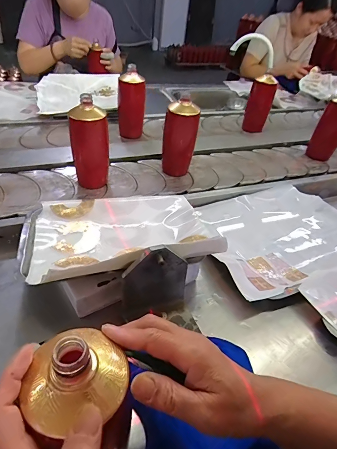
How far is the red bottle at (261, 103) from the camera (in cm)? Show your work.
Opposite edges: (268, 74), (250, 133)
Actual size: about 22.9 cm
Size in pixels = sqrt((268 - 250)^2 + (133 - 74)^2) = 62 px
Focal length: about 290 px
Distance from the camera = focal length * actual size / size in pixels = 290 * 22.9 / 62 = 107.1 cm
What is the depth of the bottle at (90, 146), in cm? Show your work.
Opposite edges: (85, 92), (94, 189)
Actual size: about 21.9 cm
Size in pixels = sqrt((94 - 85)^2 + (189 - 92)^2) = 97 px
Distance from the camera = focal length * actual size / size in pixels = 290 * 21.9 / 97 = 65.5 cm
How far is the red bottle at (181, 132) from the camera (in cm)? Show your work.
Opposite edges: (185, 97), (172, 176)
Actual size: about 20.2 cm
Size in pixels = sqrt((185 - 172)^2 + (176 - 97)^2) = 80 px
Distance from the camera = focal length * actual size / size in pixels = 290 * 20.2 / 80 = 73.2 cm
